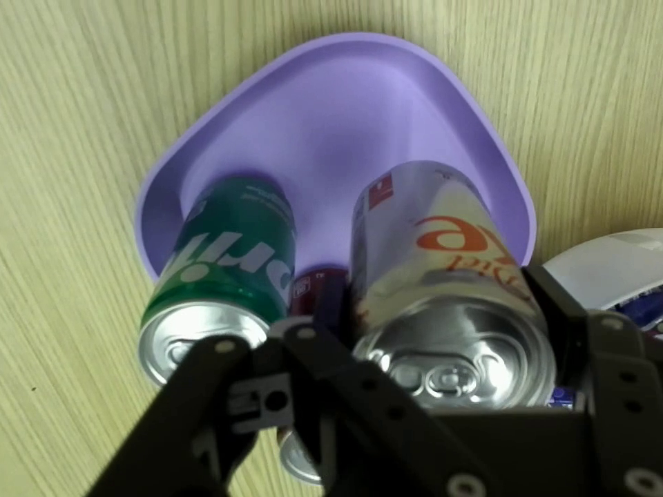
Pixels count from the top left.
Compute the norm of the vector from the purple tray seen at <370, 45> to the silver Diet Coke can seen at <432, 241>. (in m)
0.113
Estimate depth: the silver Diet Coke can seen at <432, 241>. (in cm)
14.7
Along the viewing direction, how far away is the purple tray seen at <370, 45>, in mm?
218
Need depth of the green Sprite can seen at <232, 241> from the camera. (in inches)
8.1
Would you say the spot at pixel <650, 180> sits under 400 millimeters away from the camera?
yes
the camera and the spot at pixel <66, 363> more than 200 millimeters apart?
yes
